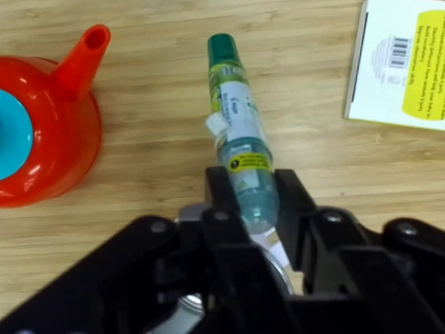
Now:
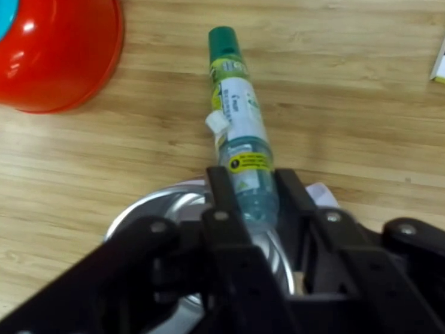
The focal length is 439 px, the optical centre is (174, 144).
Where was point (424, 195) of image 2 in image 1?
[355, 202]
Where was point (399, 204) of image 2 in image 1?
hidden
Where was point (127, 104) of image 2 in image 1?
[116, 175]
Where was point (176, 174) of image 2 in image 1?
hidden
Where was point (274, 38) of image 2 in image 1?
hidden
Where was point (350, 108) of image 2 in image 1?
[292, 148]
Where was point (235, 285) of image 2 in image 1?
on the gripper
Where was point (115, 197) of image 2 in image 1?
hidden
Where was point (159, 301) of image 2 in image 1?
on the gripper
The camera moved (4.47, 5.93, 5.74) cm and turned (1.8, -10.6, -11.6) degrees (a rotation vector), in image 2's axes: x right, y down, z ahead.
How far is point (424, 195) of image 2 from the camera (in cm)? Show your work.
Match in image 1: (355, 202)
Lens distortion: small
With the camera's turn undone = (355, 202) rotated by (-1.8, 10.6, 11.6) degrees = (441, 270)
Shift in y = 270 − 195 = 75 px
Pixels from centre = 270 − 144 = 126 px
Depth = (focal length × move down − pixels from centre × move ahead) ÷ shift = (439 × 5.93 − 126 × 5.74) ÷ 75 = (2603.27 − 723.24) ÷ 75 = 1880.03 ÷ 75 = 25.1 cm
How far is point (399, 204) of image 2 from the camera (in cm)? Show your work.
Match in image 1: hidden, so can't triangulate
Depth by eye ≈ 25.3 cm
